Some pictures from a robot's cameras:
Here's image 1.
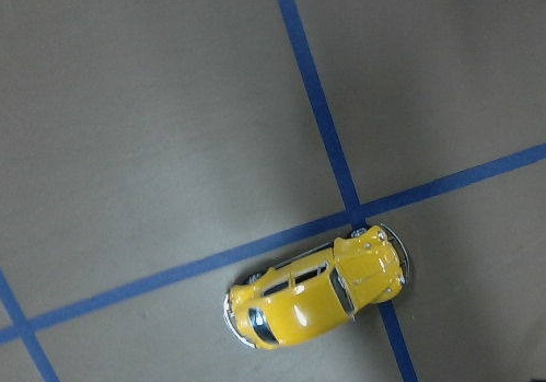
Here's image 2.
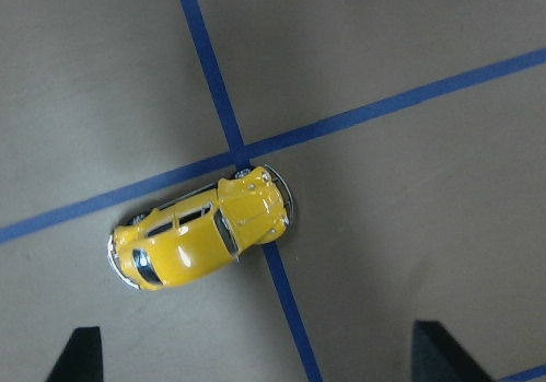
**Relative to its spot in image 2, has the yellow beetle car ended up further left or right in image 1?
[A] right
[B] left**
[A] right

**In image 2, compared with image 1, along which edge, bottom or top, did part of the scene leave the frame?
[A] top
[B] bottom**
[A] top

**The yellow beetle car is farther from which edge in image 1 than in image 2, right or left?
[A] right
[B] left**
[B] left

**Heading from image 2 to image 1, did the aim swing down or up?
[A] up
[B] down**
[A] up

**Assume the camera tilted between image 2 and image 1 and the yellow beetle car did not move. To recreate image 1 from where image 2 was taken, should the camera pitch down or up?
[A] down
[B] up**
[B] up

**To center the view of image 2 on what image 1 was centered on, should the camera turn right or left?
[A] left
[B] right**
[A] left

